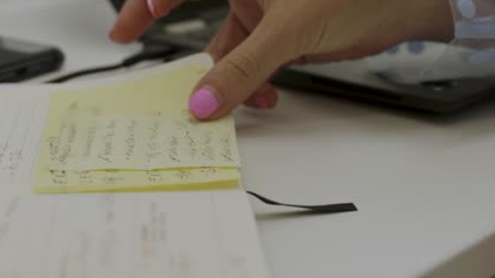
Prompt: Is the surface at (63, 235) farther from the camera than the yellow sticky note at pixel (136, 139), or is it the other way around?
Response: yellow sticky note at pixel (136, 139)

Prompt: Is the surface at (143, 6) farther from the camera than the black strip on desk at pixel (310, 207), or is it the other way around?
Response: surface at (143, 6)

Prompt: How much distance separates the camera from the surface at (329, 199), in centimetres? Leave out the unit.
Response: 44.7

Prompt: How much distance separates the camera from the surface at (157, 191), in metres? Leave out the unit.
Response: 0.429

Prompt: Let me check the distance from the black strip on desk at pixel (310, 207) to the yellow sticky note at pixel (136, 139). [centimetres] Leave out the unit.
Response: 7.8

